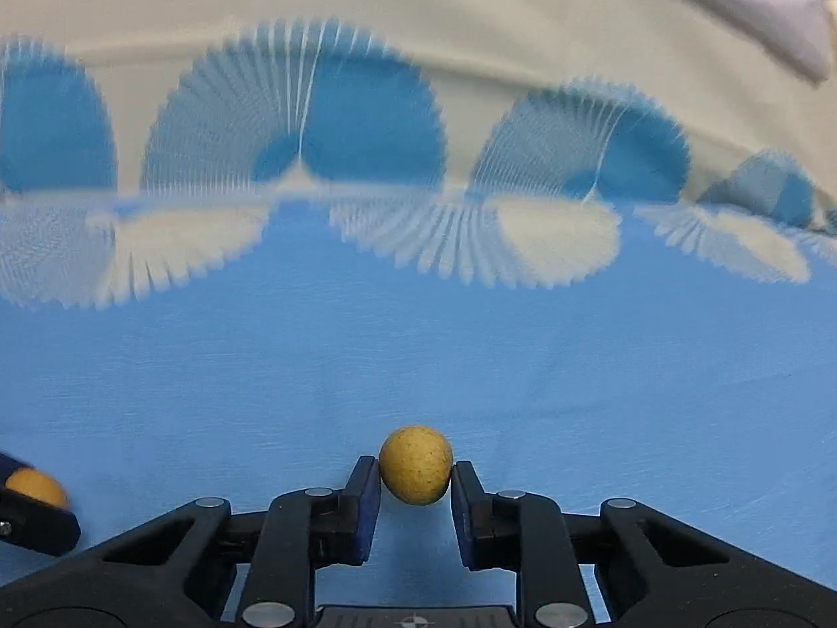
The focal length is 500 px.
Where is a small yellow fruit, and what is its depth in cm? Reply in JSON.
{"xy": [416, 464], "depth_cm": 13.9}
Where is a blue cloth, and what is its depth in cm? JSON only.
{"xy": [619, 387], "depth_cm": 25.7}
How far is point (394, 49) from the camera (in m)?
0.374
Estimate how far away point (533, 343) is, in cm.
28.0
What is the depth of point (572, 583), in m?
0.065
